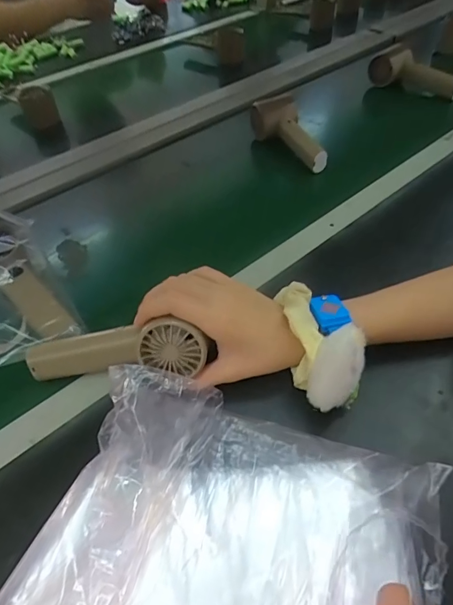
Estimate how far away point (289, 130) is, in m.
0.56
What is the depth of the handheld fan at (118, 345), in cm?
34.2
